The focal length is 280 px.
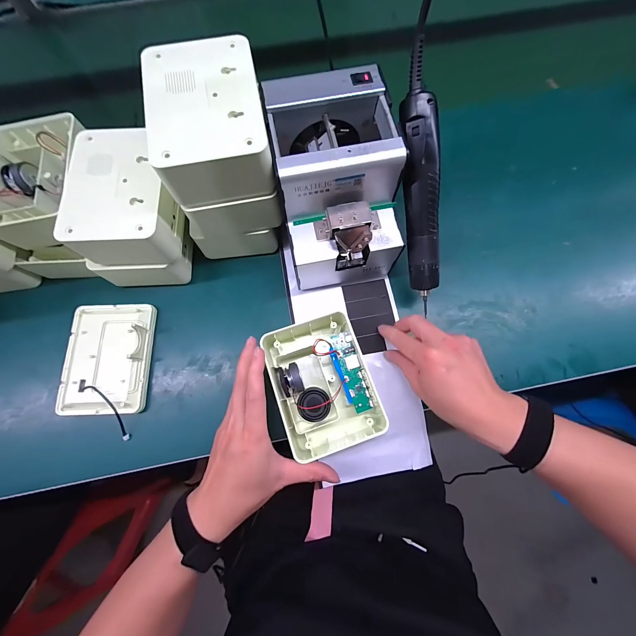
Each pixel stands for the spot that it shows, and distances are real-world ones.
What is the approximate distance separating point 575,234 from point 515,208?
9.3cm

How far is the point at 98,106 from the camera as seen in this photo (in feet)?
2.151

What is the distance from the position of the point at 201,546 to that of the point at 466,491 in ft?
3.792

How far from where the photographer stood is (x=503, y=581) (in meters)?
0.914

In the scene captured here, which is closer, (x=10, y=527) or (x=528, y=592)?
(x=10, y=527)

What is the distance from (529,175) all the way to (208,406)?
0.568 metres

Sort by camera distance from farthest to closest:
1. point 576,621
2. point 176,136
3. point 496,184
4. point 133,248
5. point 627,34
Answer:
point 576,621 → point 627,34 → point 496,184 → point 133,248 → point 176,136

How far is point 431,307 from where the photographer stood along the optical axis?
374 mm

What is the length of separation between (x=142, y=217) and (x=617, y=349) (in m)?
0.582

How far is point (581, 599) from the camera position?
0.787 m

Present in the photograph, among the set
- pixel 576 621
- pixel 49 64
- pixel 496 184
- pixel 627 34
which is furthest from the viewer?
pixel 576 621

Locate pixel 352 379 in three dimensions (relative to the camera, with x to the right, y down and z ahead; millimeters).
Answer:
(40, 71, 322)

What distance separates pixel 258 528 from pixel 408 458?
217mm

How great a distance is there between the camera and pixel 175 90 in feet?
0.828

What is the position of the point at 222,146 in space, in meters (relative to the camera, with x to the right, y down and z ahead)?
(-0.083, -0.149, 0.241)

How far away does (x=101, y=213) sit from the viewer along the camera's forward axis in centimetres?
28.3

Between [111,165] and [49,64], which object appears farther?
[49,64]

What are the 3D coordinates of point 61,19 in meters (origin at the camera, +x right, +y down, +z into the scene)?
(-0.503, -0.585, 0.547)

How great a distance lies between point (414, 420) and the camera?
0.339 m

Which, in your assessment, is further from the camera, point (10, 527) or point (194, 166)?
point (10, 527)

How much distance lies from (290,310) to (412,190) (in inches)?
7.96

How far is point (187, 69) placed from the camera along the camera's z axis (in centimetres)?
25.9

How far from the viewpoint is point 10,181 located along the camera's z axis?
32.9cm
